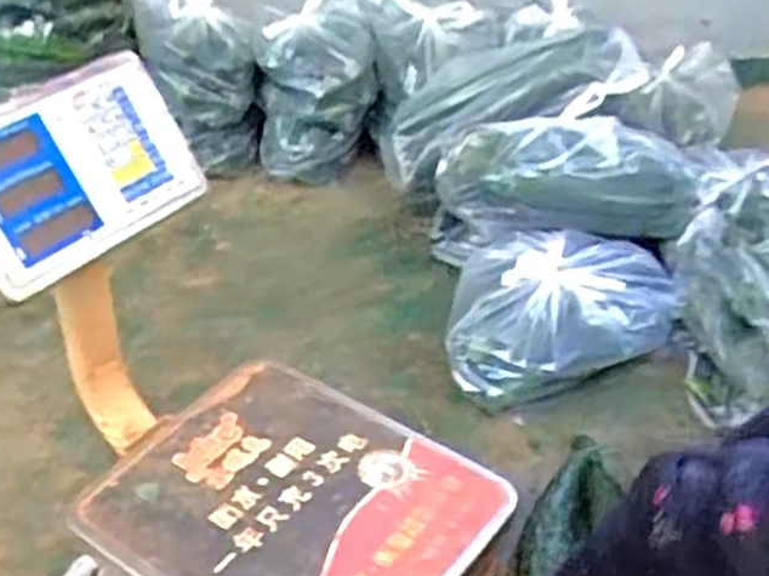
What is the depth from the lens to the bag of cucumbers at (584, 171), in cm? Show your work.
Edges: (436, 169), (698, 184)
Real span across the view ≈ 33.9 cm
Span in pixels = √((698 − 436)² + (184 − 169)²) = 262 px
Focal length ≈ 920 px
Depth = focal length × real span / span in pixels = 920 × 33.9 / 262 = 119.0 cm
